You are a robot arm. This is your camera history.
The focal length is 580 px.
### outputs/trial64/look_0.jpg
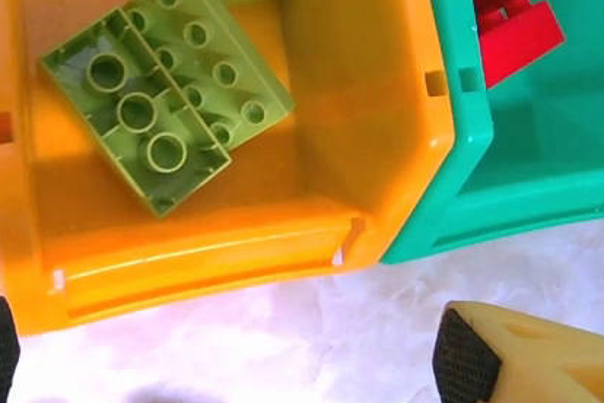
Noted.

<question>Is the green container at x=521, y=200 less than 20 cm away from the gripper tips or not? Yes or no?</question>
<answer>yes</answer>
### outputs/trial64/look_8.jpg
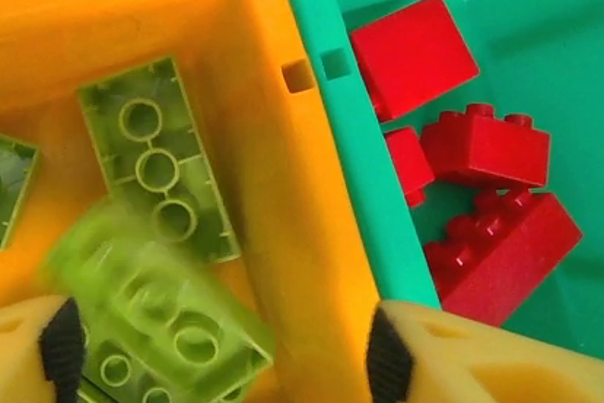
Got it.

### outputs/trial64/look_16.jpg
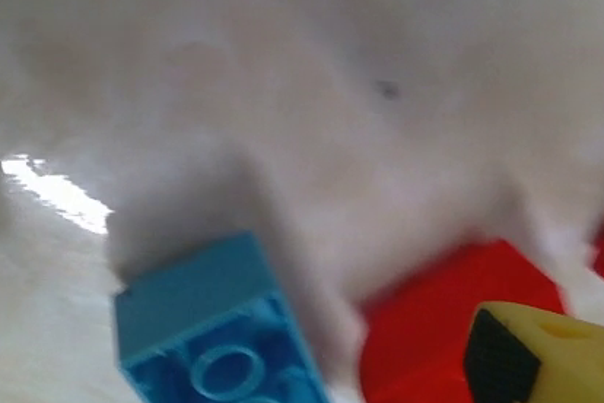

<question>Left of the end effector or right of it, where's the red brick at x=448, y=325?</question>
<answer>right</answer>
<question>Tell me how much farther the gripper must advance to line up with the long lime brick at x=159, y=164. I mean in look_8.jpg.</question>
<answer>8.5 cm</answer>
